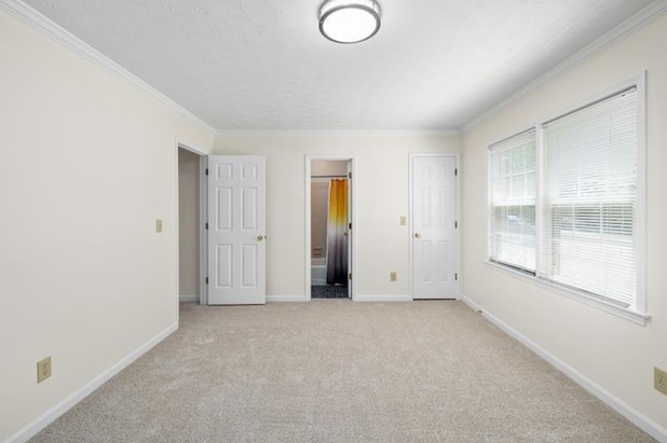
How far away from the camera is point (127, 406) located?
2.06 metres

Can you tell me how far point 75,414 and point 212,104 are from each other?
2.80 metres

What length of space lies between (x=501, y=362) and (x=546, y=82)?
7.76 ft

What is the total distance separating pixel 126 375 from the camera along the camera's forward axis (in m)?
2.46

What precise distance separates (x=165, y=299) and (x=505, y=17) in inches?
143

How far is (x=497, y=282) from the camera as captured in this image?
11.5 feet

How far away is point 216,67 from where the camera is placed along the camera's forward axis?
249cm

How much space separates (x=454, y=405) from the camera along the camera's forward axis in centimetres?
204

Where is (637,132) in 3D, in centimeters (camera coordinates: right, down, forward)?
(179, -53, 183)

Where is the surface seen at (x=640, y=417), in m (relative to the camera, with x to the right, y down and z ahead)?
(1.77, 1.13, 1.81)

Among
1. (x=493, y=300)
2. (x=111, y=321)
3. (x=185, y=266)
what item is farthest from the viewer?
(x=185, y=266)

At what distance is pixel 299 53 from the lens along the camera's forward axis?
228 cm

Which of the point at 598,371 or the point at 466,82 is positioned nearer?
the point at 598,371

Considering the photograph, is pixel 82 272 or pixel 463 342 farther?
pixel 463 342

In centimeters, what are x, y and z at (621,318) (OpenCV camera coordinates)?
(179, 60, 195)

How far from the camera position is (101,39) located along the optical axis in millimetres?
2083

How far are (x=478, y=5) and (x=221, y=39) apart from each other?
158 centimetres

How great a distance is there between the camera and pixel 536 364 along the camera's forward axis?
8.37 ft

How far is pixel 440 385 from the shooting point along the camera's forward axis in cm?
227

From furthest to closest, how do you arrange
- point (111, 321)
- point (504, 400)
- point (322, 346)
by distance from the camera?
point (322, 346), point (111, 321), point (504, 400)

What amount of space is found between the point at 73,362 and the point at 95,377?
0.25 m

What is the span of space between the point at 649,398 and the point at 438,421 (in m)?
1.18

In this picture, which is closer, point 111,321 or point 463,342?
point 111,321
